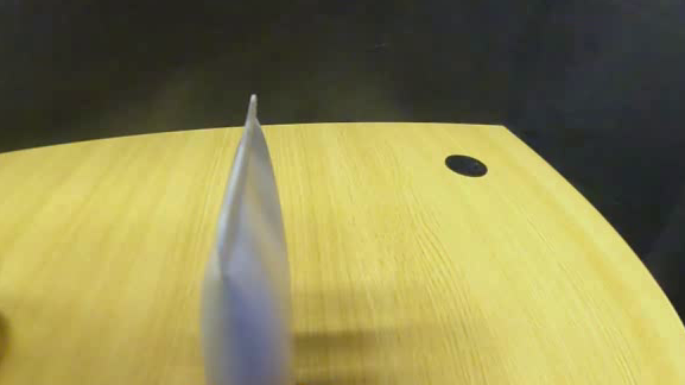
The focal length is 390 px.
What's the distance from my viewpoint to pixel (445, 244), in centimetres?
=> That's 34.3 centimetres.
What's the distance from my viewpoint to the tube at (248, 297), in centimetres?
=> That's 9.7 centimetres.
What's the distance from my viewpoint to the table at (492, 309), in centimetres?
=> That's 27.7 centimetres.
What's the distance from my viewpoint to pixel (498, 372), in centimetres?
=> That's 22.6 centimetres.
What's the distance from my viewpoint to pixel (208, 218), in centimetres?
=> That's 35.6 centimetres.
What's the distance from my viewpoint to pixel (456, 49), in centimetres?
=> That's 49.3 centimetres.
